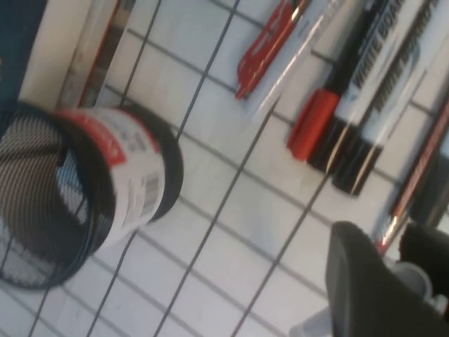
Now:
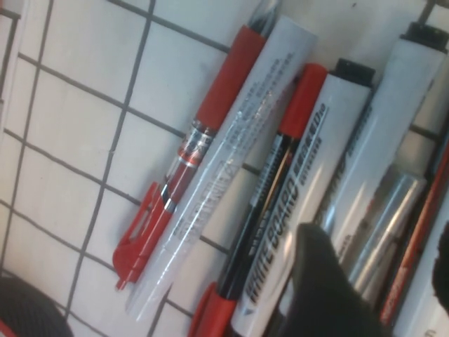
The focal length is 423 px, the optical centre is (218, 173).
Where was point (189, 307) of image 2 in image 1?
[292, 116]
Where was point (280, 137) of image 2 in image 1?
out of view
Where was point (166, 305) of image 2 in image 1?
[271, 116]
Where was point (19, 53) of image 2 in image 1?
out of view
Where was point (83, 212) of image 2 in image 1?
[209, 40]
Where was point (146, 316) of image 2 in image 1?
[259, 118]
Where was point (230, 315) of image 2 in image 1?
[334, 107]
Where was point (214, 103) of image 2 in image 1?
out of view
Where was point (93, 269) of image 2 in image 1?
[210, 91]
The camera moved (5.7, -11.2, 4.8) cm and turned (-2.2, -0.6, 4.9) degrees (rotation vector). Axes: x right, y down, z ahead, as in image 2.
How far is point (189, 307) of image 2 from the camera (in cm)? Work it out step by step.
In image 1: (292, 116)
Lens distortion: small
Without the rotation = (292, 116) rotated by (2.2, 0.6, -4.9) degrees = (291, 93)
Shift in y = 93 - 307 = -214 px
Pixels from centre = 93 - 173 = -80 px
Depth = (focal length * move down - pixels from centre * move ahead) / shift = (423 * (-11.2) - (-80) * 4.8) / (-214) = (-4737.6 - (-384)) / (-214) = -4353.6 / (-214) = 20.3 cm
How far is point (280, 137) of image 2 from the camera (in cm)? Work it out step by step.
In image 1: out of view, so can't triangulate
Estimated depth ≈ 15.9 cm
